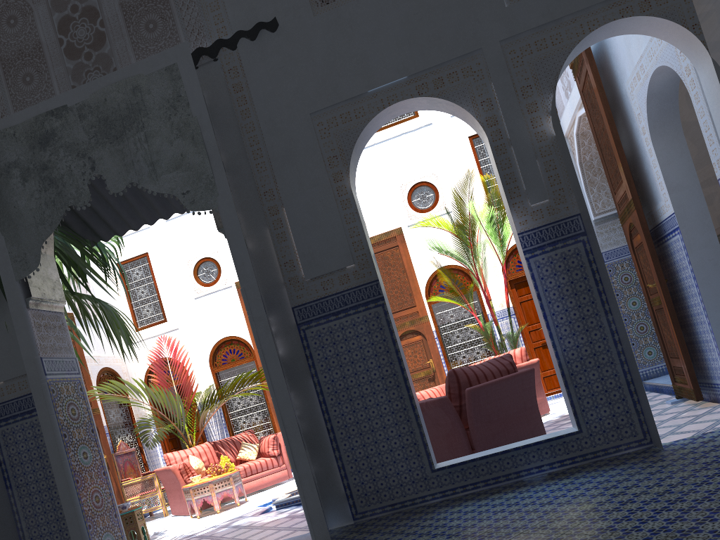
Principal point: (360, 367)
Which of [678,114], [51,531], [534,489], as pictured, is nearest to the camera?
[534,489]

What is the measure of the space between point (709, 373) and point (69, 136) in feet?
12.7

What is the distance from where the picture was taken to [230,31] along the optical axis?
10.2 ft

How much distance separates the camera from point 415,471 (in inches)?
117

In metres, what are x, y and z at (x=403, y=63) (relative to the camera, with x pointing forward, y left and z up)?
(2.96, -0.21, 1.46)

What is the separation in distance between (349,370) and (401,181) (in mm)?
5170

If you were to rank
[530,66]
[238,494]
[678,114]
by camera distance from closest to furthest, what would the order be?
[530,66]
[678,114]
[238,494]

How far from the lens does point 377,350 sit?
9.82 ft

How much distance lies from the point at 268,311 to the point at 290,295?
0.14 m

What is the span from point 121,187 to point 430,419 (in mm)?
2067

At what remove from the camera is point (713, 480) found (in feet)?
6.55

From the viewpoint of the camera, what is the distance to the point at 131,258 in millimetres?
8254

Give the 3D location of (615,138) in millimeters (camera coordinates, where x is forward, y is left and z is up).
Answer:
(3927, -1630, 1461)

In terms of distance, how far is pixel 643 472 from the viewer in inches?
92.6

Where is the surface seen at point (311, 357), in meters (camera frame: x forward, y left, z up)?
(3.05, 0.24, 0.05)

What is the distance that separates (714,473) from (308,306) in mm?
1869

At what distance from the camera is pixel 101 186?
3.68 meters

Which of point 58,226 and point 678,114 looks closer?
point 678,114

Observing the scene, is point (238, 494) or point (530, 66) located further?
point (238, 494)

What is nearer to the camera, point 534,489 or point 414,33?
point 534,489

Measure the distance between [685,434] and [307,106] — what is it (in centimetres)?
257

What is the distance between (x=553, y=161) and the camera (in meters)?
2.84

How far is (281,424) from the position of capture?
278cm
